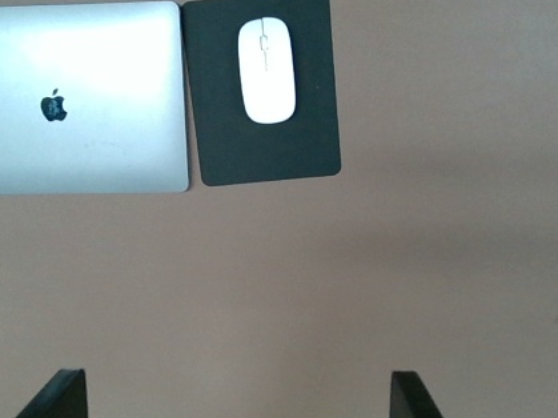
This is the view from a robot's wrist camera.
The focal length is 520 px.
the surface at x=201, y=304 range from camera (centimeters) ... 63.9
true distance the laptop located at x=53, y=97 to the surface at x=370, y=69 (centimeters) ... 35.8
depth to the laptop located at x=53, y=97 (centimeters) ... 57.6
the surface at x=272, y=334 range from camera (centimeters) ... 64.7
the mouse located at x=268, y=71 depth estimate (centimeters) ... 56.7
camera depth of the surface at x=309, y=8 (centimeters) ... 56.2
